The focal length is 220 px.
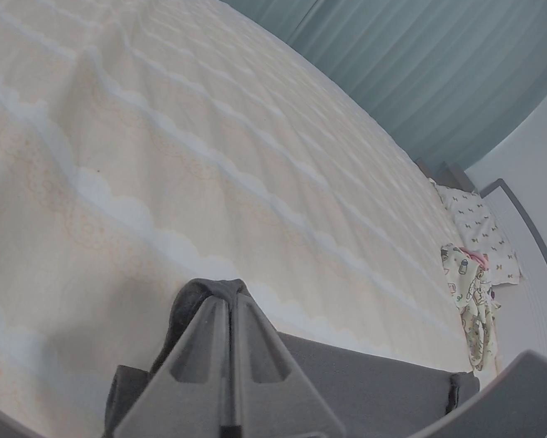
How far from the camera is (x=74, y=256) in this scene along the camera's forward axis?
6.9 centimetres

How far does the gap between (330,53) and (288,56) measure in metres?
0.70

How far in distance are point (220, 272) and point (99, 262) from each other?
62mm

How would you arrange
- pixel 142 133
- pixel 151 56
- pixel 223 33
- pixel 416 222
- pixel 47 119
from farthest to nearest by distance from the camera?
pixel 416 222 > pixel 223 33 > pixel 151 56 > pixel 142 133 > pixel 47 119

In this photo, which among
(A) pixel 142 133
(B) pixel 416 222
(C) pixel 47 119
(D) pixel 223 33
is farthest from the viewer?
(B) pixel 416 222

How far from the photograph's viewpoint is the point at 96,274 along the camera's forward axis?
7.3 centimetres

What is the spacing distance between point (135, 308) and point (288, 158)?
0.628 ft

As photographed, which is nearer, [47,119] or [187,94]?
[47,119]

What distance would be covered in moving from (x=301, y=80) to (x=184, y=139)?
47.1 centimetres

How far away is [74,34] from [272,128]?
0.823ft

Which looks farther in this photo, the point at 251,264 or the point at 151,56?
the point at 151,56

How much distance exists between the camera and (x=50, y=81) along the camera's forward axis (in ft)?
0.26

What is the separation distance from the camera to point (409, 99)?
1.19 metres

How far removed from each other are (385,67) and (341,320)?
4.882 feet

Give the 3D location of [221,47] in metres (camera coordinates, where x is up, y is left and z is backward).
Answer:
(0.297, 0.079, -0.294)

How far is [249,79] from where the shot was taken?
0.908ft

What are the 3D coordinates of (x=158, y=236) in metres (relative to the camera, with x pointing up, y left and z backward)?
(-0.010, 0.058, -0.100)

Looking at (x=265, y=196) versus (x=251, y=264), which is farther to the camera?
(x=265, y=196)

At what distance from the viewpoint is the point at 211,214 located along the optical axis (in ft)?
0.42

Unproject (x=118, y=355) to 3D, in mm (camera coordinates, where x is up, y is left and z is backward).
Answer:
(-58, 59, -66)

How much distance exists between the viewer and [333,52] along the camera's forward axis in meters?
1.06

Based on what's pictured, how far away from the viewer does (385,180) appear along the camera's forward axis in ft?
1.46

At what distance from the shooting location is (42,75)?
7.7cm
